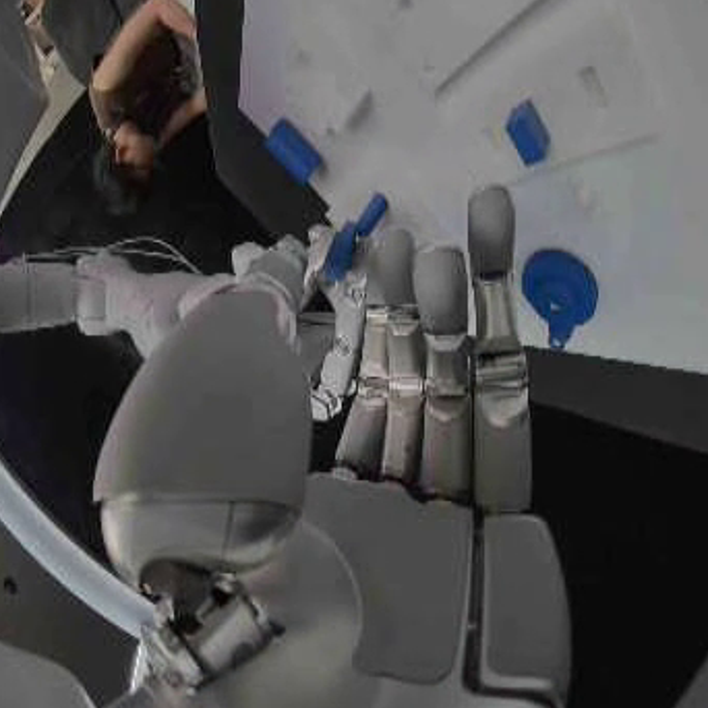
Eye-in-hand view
### From where the camera sits, does the spot at column 319, row 15 lie nearer than the spot at column 388, row 158?
yes

### I'm trying to figure out if the spot at column 446, row 172 or the spot at column 284, row 170 is closer to the camera. Which?
spot at column 446, row 172

### So is the spot at column 90, row 237 further from the camera than 0.6 m, would you say?
yes

### Does the spot at column 450, row 73 lie beyond 0.061 m of the camera?
yes

### Distance of the spot at column 125, row 123 from the lens in m?
0.613

